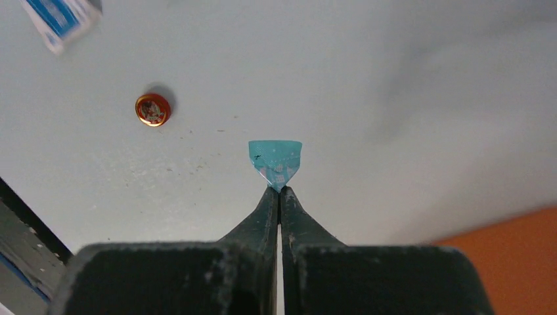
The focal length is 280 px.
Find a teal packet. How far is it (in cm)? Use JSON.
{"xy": [273, 153], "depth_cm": 13.1}
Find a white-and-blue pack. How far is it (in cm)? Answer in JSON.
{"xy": [62, 18], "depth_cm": 19.2}
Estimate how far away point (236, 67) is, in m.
0.206
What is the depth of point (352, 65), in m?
0.201
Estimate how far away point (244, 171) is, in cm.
24.6
